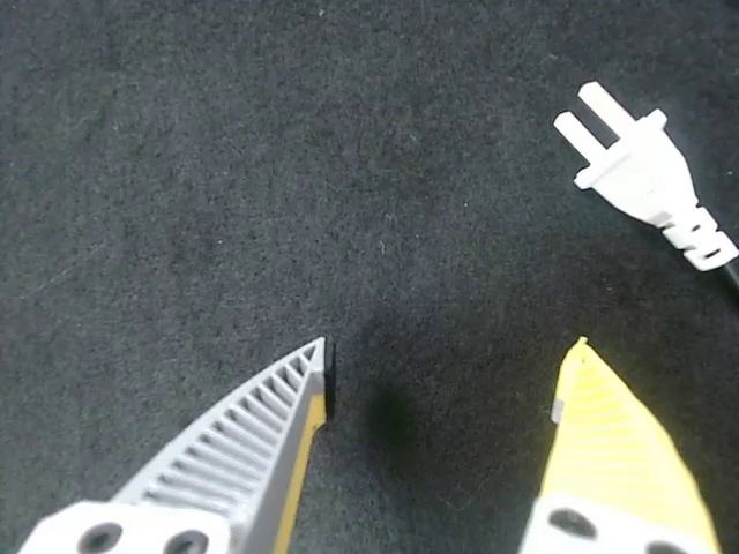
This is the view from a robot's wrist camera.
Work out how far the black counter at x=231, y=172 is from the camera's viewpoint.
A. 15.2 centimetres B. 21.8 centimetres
A

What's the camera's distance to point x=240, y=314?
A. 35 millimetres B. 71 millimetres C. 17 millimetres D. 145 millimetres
D

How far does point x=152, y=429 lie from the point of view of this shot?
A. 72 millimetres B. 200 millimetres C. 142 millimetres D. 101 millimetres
C

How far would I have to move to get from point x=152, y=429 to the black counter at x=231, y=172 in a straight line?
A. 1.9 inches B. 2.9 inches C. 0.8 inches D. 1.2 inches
B

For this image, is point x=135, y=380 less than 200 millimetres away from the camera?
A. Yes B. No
A

